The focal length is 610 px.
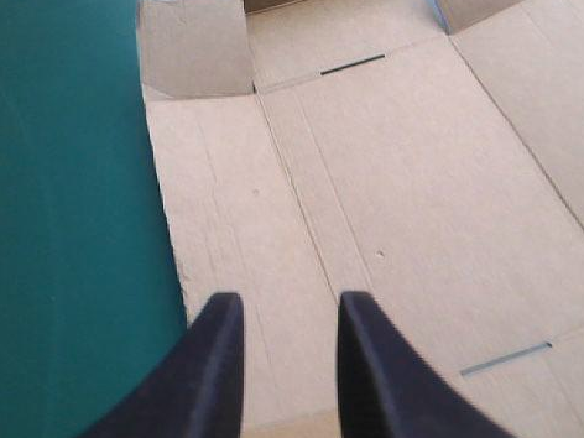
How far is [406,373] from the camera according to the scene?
0.088 metres

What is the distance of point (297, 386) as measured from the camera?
1.302ft

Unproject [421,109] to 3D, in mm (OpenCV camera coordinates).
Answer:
(107, -91, 504)

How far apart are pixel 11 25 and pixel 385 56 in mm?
405

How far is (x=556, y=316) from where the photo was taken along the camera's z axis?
15.67 inches

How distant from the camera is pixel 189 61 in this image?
0.552 metres

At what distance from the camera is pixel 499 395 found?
1.242ft

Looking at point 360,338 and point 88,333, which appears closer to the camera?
point 360,338

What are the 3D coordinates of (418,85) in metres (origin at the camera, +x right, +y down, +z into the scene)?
(0.109, -0.114, 0.519)

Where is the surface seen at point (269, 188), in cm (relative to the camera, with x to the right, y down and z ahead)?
(-1.8, -2.4, 48.3)

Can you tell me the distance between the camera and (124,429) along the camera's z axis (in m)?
0.074

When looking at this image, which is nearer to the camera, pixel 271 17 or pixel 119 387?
pixel 119 387

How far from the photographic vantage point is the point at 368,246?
0.444 m

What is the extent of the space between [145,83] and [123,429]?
0.506 metres

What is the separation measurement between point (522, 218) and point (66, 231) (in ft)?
1.139

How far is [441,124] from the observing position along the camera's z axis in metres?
0.492

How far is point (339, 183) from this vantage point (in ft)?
1.561

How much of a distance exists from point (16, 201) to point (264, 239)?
0.718ft

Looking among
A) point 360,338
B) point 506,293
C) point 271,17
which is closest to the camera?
point 360,338

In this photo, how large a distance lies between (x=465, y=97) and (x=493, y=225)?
12.5 cm

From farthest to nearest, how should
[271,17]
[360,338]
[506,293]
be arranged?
[271,17] → [506,293] → [360,338]

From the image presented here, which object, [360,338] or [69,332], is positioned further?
[69,332]

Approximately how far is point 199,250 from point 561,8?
386 mm
